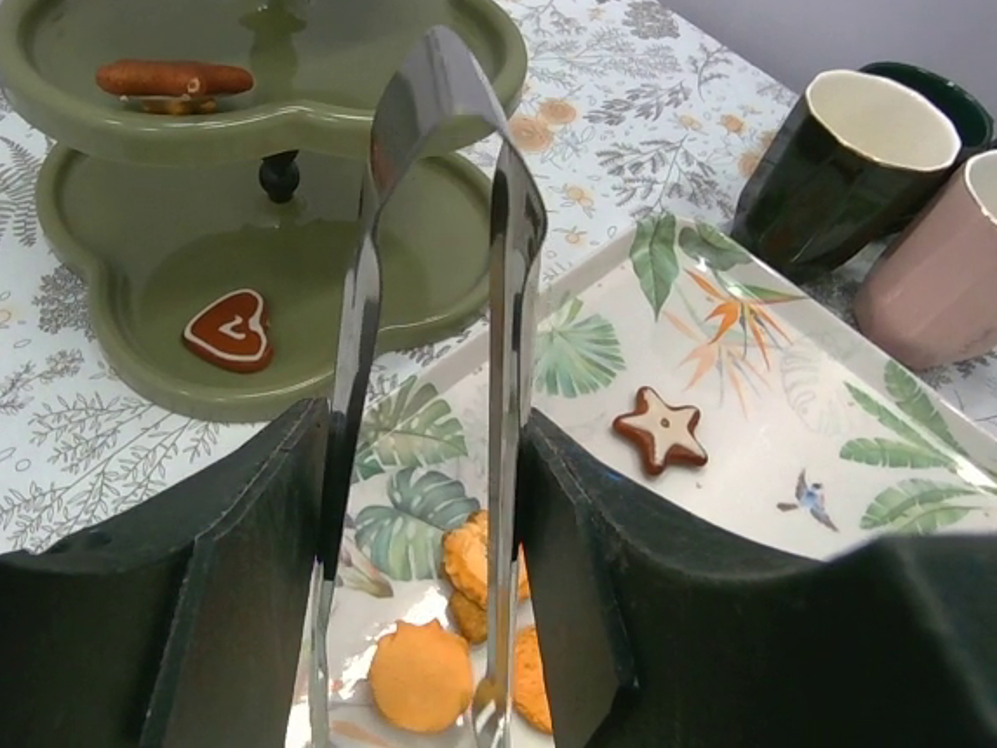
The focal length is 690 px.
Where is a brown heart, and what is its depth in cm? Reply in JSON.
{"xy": [225, 334], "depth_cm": 35.3}
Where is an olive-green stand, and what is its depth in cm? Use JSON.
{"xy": [174, 213], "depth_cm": 40.5}
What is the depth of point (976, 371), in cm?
42.0
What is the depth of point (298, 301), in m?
0.381
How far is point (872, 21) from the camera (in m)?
0.540
